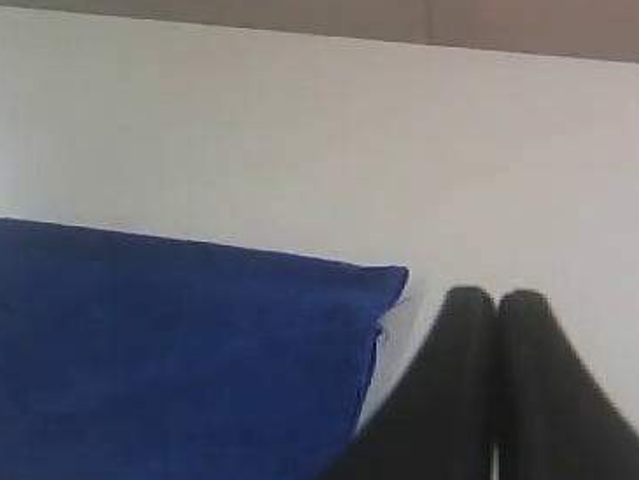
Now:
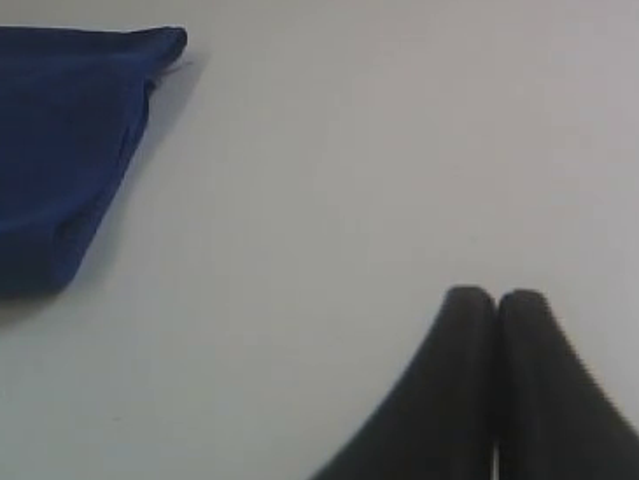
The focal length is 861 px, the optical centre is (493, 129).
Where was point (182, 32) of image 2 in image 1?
[405, 271]
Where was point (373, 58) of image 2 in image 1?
[570, 305]
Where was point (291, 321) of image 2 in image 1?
out of view
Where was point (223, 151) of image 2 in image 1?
hidden
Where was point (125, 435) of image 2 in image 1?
out of view
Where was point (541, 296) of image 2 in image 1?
on the gripper
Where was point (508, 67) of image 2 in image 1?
out of view
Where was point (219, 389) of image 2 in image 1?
out of view
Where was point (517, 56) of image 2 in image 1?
out of view
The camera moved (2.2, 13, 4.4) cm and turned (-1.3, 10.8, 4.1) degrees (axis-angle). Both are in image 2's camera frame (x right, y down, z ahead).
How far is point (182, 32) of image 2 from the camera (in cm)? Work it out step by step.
Match in image 1: (405, 271)
Lens distortion: small
With the camera's turn undone = (405, 271) rotated by (1.3, -10.8, -4.1) degrees = (247, 268)
Parallax in y = 268 - 32 = 236 px
Pixels from centre = 268 - 129 = 139 px
Depth = (focal length * move down - pixels from centre * move ahead) / parallax = (861 * 13 - 139 * 4.4) / 236 = (11193 - 611.6) / 236 = 10581.4 / 236 = 44.8 cm
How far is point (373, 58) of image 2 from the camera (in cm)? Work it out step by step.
Match in image 1: (570, 305)
Lens distortion: small
With the camera's turn undone = (570, 305) rotated by (1.3, -10.8, -4.1) degrees = (419, 285)
Parallax in y = 285 - 58 = 227 px
Pixels from centre = 285 - 129 = 156 px
Depth = (focal length * move down - pixels from centre * move ahead) / parallax = (861 * 13 - 156 * 4.4) / 227 = (11193 - 686.4) / 227 = 10506.6 / 227 = 46.3 cm
